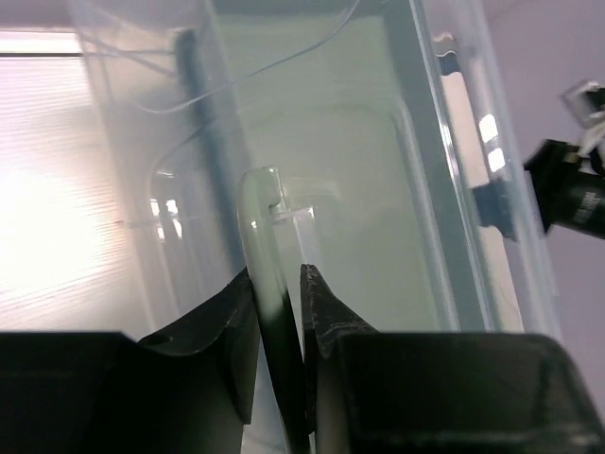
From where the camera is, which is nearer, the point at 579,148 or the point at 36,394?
the point at 36,394

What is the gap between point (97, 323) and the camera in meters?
0.347

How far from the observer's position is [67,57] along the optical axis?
14.11 inches

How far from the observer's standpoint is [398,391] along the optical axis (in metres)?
0.031

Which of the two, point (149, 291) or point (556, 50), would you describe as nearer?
point (149, 291)

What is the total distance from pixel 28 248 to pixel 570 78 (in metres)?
0.744

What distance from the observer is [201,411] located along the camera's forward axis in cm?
6.1

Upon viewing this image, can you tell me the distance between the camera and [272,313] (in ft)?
0.385

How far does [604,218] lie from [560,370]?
39.4 centimetres

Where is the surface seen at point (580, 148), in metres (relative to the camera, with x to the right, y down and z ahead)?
(0.260, -0.074, 0.335)

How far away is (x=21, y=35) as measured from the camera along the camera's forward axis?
0.341 m

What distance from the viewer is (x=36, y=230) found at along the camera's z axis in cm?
33.2

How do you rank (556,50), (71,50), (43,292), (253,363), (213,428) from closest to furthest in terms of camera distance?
(213,428)
(253,363)
(43,292)
(71,50)
(556,50)

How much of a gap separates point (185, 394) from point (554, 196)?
0.395 metres

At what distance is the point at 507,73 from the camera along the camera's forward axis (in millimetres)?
638

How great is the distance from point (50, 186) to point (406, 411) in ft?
1.292

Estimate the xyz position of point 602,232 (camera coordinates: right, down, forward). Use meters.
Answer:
(0.282, 0.001, 0.336)
